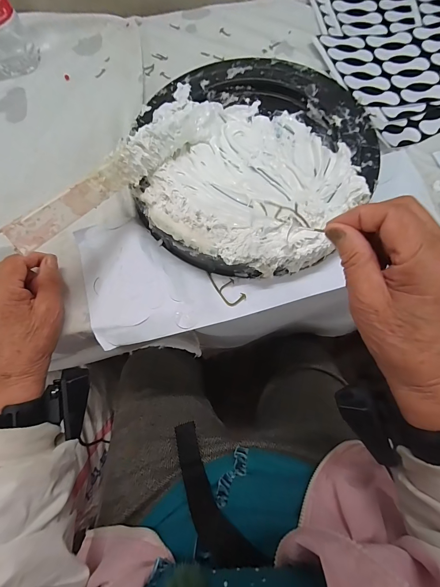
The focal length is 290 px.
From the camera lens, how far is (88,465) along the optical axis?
2.024 ft

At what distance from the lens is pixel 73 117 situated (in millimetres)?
396

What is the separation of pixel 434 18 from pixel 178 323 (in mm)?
621

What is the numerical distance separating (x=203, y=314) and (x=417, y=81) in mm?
453

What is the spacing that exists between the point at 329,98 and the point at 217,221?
8.23 inches

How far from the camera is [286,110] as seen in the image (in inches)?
14.09

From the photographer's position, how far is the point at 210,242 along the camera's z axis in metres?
0.29

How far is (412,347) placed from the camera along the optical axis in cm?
17.9

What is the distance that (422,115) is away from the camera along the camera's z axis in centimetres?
40.1

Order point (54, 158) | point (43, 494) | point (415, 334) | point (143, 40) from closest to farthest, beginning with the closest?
point (415, 334) → point (43, 494) → point (54, 158) → point (143, 40)

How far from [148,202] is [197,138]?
0.341 ft

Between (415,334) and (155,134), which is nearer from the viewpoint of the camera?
(415,334)

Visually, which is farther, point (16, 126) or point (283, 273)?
point (16, 126)

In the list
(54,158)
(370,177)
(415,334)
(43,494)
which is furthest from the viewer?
(54,158)

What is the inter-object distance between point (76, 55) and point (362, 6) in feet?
1.51

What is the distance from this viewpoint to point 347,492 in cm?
28.7

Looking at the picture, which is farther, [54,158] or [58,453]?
[54,158]

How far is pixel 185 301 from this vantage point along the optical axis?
311 mm

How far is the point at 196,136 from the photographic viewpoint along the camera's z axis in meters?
0.34

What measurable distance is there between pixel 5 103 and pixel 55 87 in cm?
7.0

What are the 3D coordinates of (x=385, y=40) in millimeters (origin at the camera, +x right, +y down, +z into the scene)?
(251, -384, 443)

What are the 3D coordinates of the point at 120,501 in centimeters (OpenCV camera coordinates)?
(-12.5, 26.1, 36.7)

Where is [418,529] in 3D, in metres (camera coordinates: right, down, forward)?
(0.153, 0.182, 0.225)
